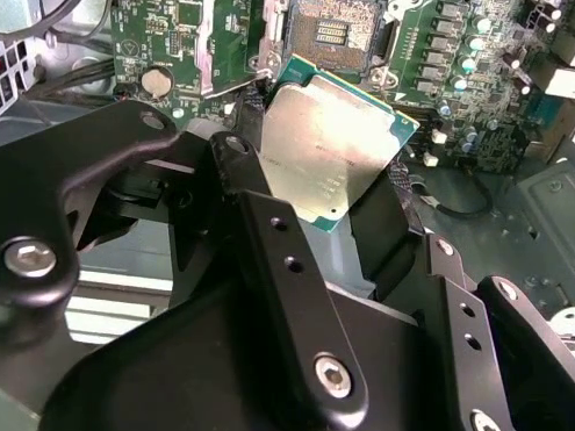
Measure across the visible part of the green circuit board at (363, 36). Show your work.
Actual size ≈ 28.6 cm
Edges: (114, 36), (552, 36)
Size in pixels = 552 − 114 = 438 px
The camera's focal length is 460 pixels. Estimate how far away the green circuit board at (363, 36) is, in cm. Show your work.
Distance = focal length × actual size ÷ size in pixels = 460 × 28.6 ÷ 438 = 30.0 cm
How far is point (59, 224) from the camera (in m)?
0.07
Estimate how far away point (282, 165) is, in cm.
14.7
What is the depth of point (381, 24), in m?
0.29
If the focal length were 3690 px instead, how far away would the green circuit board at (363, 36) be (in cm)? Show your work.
Distance = focal length × actual size ÷ size in pixels = 3690 × 28.6 ÷ 438 = 240.9 cm
